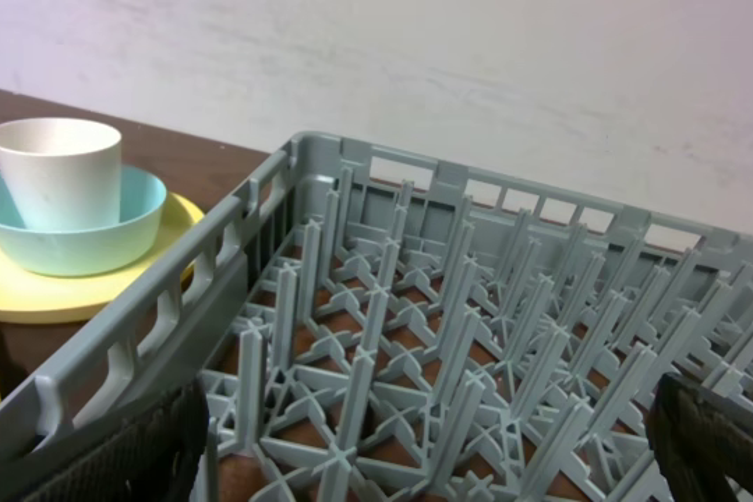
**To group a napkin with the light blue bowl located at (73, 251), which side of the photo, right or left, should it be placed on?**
Left.

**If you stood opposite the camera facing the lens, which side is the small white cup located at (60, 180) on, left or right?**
Right.

